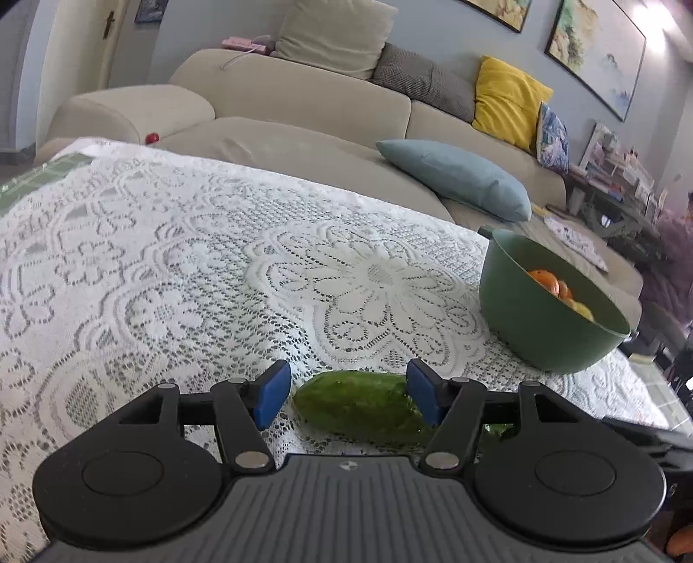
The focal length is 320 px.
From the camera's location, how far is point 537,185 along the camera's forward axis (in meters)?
1.358

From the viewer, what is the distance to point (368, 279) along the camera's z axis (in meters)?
0.315

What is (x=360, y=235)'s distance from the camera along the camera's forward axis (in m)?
0.399

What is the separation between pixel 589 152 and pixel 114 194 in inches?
86.32

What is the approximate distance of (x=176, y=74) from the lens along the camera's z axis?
0.939 metres

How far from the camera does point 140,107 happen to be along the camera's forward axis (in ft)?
1.923

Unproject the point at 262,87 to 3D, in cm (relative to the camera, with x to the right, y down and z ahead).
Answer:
(-32.7, -77.0, 102.9)

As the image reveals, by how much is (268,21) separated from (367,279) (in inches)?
54.57

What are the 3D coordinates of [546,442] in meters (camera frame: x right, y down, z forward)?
(0.044, 0.034, 0.056)

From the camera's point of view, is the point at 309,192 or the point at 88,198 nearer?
the point at 88,198

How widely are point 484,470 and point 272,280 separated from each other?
231mm

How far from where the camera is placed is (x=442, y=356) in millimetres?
253

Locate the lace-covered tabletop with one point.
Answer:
(173, 268)

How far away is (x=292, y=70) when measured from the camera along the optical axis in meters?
1.041

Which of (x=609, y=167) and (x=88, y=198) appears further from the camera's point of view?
(x=609, y=167)

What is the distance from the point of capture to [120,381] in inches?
5.55

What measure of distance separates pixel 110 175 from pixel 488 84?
1521 mm

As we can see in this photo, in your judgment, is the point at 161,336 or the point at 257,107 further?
the point at 257,107
